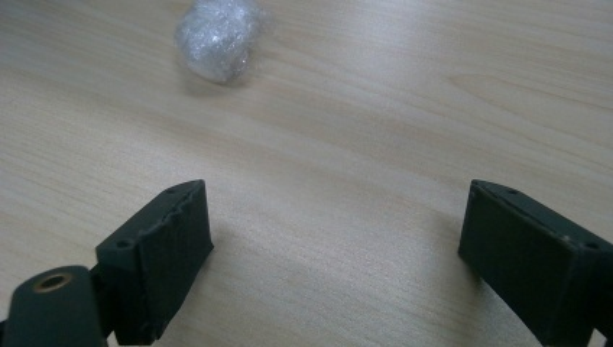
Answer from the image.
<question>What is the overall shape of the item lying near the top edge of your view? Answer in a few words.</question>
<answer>Roughly round, lumpy</answer>
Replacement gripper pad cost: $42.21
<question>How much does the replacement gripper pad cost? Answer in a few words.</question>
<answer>$42.21</answer>
<question>how far away is the ball near (219, 38) from the camera in this shot</question>
<answer>12.8 centimeters</answer>
<question>Need depth of the spot at pixel (537, 151) from the camera.</question>
<answer>12.3 centimeters</answer>
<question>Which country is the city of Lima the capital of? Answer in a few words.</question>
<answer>Peru</answer>
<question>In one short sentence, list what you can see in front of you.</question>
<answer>I can see a crumpled, clear plastic-looking bundle on a light wood-grain surface, with my two dark gripper fingers at the lower edges.</answer>
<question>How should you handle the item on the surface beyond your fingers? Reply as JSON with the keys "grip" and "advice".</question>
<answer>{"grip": "gentle", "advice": "Close the fingers slowly around its sides and avoid squeezing hard, since it looks soft and could deform or slip."}</answer>
